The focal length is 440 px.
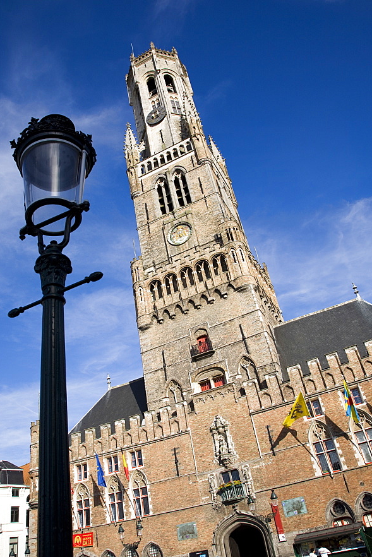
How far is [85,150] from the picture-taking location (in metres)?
5.05

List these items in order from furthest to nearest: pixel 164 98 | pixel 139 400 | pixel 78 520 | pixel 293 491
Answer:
pixel 164 98 > pixel 139 400 > pixel 78 520 > pixel 293 491

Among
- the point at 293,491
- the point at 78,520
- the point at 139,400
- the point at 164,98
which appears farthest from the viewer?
the point at 164,98

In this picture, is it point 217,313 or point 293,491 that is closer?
point 293,491

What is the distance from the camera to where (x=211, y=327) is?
30191 mm

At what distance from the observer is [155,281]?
112 ft

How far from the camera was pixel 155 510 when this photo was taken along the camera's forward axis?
26.1 m

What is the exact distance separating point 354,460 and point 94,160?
2253 centimetres

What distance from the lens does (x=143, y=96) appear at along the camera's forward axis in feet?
158

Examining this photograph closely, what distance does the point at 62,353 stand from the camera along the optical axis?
4.29m

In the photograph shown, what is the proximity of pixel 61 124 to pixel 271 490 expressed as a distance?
2349cm

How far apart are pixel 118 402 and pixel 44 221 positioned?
3209 cm

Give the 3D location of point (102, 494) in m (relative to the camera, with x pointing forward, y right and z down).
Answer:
(28.18, -5.23, 13.55)

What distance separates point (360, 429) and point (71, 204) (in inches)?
903

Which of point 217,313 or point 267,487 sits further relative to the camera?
point 217,313

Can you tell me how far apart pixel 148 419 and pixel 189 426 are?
317 centimetres

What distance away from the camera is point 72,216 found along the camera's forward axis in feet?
15.6

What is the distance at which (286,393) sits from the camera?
83.5ft

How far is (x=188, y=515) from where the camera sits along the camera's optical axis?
2502cm

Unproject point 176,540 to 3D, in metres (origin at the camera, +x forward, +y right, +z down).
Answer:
(24.80, -0.53, 14.40)

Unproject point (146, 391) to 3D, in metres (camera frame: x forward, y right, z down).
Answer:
(30.65, -2.74, 7.76)

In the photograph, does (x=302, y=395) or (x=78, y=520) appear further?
(x=78, y=520)

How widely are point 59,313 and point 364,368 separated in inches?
910
